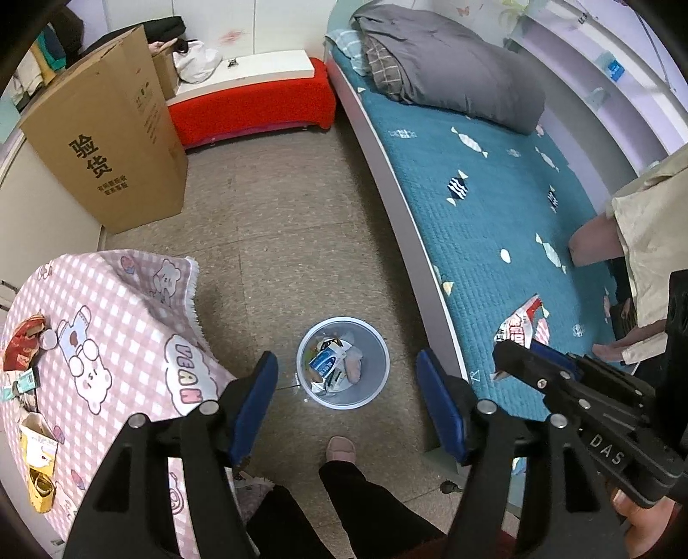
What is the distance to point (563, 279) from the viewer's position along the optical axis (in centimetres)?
67.1

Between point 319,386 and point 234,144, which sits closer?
point 319,386

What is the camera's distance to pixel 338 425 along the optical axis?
2.747 feet

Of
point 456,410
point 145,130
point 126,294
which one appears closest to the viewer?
point 456,410

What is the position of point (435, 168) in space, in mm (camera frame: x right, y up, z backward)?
(268, 358, -709)

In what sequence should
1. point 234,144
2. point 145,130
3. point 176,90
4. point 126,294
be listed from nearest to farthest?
1. point 126,294
2. point 145,130
3. point 176,90
4. point 234,144

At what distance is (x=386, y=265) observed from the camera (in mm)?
1049

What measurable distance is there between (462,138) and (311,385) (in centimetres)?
103.9

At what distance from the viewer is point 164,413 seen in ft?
0.62

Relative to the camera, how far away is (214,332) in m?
0.86

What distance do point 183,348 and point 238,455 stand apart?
219 millimetres

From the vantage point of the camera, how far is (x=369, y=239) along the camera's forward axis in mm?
1074

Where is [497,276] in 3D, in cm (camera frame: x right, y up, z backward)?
(39.9, 2.9, -61.9)

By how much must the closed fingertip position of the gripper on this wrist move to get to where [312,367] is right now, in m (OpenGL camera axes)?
(-0.113, -0.231, -0.723)

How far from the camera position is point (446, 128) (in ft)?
2.62

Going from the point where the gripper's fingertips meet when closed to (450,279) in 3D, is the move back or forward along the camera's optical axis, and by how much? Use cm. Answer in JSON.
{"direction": "forward", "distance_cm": 46.6}

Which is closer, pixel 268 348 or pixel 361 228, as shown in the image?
pixel 268 348

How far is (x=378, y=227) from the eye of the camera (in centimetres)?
109.9

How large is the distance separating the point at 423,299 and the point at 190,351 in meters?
0.59

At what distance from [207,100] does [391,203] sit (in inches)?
35.75

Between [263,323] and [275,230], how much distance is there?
1.237ft

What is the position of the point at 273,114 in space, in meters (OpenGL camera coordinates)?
(-0.342, 0.809, -1.013)

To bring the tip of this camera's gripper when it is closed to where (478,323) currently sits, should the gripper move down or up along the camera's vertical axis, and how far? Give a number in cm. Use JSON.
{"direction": "down", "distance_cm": 4.9}

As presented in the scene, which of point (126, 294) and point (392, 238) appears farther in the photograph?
point (392, 238)

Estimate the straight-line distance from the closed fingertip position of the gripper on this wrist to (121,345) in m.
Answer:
0.25

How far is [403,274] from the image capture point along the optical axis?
1.05 meters

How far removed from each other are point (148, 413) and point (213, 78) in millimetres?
1273
